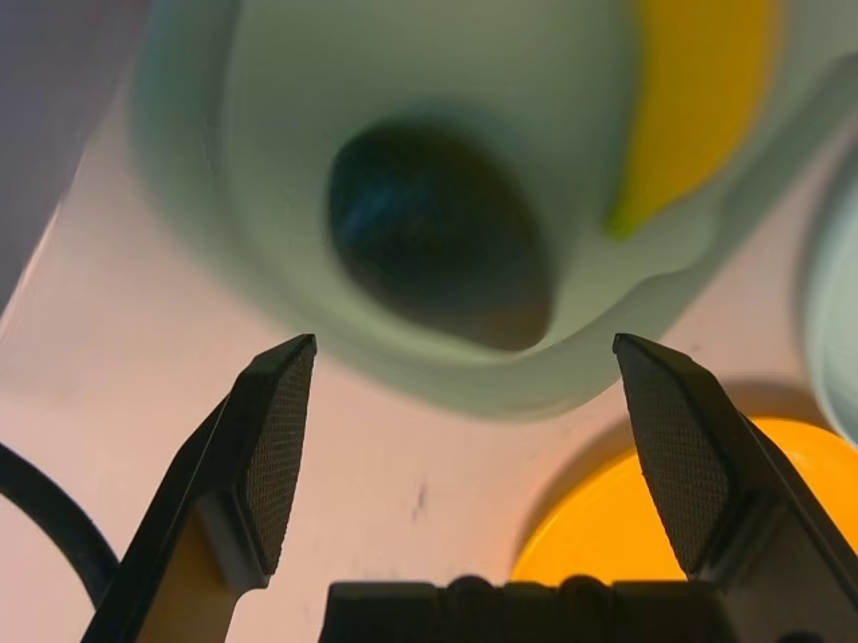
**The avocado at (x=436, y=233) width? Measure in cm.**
9.4

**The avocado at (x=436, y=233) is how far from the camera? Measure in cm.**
20.9

